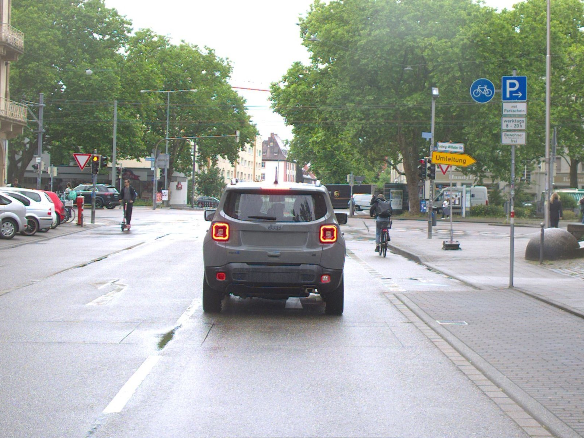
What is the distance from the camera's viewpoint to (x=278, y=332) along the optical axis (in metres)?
13.4

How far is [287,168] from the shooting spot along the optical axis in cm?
1504

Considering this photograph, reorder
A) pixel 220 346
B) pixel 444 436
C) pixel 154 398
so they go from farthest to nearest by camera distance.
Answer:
1. pixel 220 346
2. pixel 154 398
3. pixel 444 436

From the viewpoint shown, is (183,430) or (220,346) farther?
(220,346)

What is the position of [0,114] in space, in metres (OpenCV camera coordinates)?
(-13.49, -4.82, 58.09)

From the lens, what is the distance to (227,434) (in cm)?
794

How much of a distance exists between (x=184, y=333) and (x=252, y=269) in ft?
6.40

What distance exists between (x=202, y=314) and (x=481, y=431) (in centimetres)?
745

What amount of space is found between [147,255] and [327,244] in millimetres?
14295

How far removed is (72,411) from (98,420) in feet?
1.21

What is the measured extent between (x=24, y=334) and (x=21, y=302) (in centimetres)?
336

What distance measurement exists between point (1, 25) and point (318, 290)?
4810 centimetres

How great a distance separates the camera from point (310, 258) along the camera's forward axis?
15.1 meters

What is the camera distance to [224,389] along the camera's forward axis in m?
9.64

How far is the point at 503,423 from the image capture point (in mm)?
8362

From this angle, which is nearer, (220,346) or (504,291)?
(220,346)

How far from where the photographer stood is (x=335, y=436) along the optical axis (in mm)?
7833

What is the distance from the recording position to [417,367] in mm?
11106

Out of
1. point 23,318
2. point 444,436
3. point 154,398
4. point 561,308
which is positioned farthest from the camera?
point 561,308

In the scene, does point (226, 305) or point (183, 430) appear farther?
point (226, 305)

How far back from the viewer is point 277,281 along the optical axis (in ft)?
49.3

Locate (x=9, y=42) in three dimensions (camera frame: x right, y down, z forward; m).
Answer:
(-13.46, -8.37, 59.70)

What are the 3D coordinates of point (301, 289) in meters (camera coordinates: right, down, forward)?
(0.12, 0.85, 15.07)
